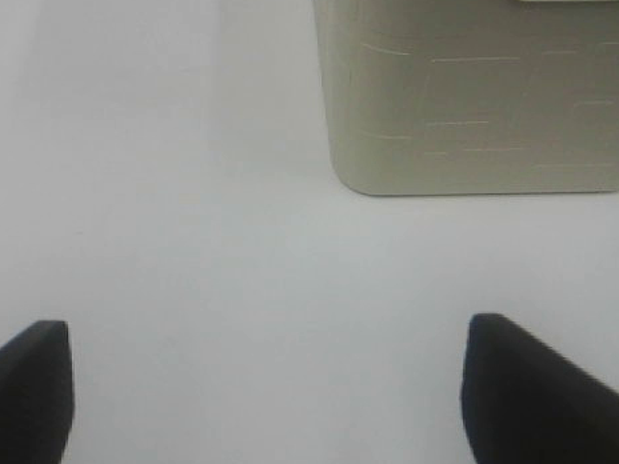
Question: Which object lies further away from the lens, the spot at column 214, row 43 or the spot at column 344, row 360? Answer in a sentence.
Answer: It would be the spot at column 214, row 43.

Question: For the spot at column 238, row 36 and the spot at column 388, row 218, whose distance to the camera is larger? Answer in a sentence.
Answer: The spot at column 238, row 36 is further away.

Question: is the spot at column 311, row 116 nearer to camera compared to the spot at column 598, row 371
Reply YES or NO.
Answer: NO

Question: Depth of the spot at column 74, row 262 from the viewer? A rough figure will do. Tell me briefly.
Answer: About 43 centimeters.

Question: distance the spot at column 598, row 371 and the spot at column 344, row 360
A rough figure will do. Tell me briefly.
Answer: Just about 15 centimeters.

